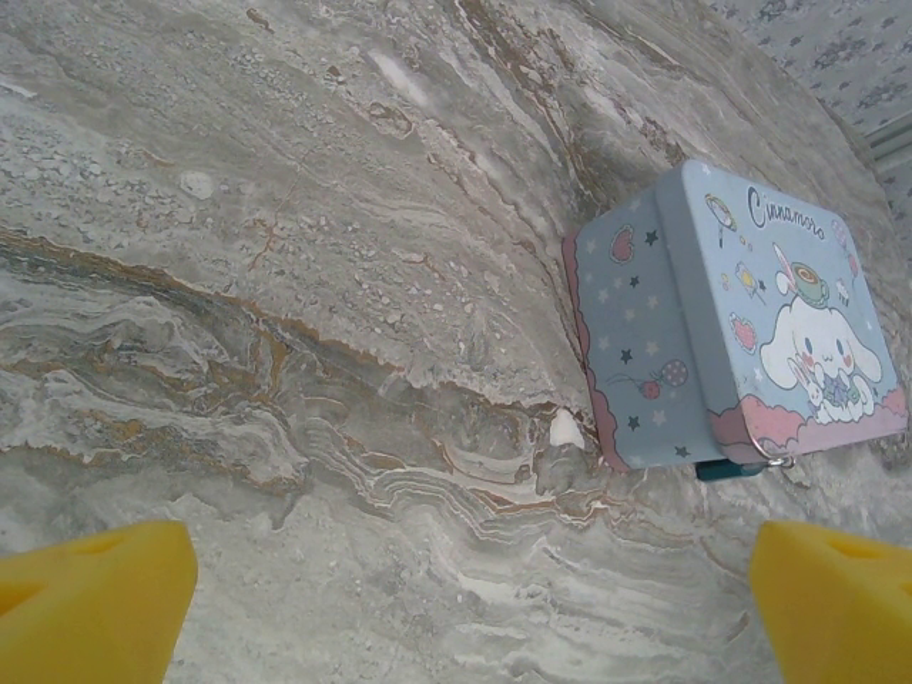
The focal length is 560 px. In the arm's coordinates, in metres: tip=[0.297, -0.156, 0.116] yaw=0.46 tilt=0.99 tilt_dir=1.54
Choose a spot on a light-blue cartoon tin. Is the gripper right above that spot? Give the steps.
Light-blue cartoon tin: at (743, 314)
Spot straight below the gripper: (275, 560)
Gap right in the picture ≈ 0.154 m
Gap up in the picture ≈ 0.093 m
Picture right, in the arm's axes = (cos(yaw), sin(yaw)) = (cos(0.46), sin(0.46)) = (0.896, 0.444)
Picture up, in the arm's axes = (-sin(yaw), cos(yaw)) = (-0.444, 0.896)
Move = gap right * picture right + gap up * picture up = 0.154 * (0.896, 0.444) + 0.093 * (-0.444, 0.896) = (0.097, 0.152) m
Goal = tip + move = (0.297, -0.156) + (0.097, 0.152) = (0.394, -0.004) m
Distance to move = sqrt(0.097^2 + 0.152^2) = 0.180 m
Lined up (within 0.02 m)? 0.180 >= 0.02, so no
